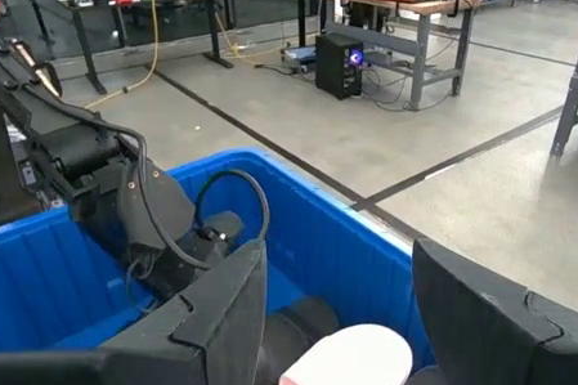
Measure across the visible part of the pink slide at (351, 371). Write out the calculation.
True size: about 13.0 cm
Edges: (286, 371), (410, 371)
Size in the image = 410 - 286 = 124 px
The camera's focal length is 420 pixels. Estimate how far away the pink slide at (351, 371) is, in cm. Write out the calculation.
Distance = focal length * true size / size in the image = 420 * 13.0 / 124 = 44.0 cm
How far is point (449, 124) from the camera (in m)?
3.25
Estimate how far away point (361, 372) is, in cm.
43.3
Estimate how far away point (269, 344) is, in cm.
46.3
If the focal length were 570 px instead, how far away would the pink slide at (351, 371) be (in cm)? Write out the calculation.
Distance = focal length * true size / size in the image = 570 * 13.0 / 124 = 59.8 cm
